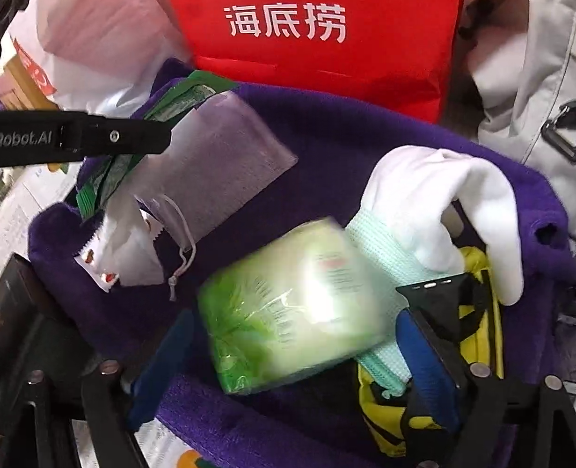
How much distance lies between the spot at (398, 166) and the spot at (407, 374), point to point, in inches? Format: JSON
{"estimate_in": 3.5}

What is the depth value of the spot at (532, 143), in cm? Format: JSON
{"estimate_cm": 12.9}

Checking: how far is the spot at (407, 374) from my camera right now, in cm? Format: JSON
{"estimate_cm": 10.1}

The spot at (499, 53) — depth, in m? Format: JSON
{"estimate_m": 0.125}

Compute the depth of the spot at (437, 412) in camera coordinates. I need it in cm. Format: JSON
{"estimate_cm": 6.4}

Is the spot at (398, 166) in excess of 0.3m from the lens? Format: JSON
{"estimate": false}

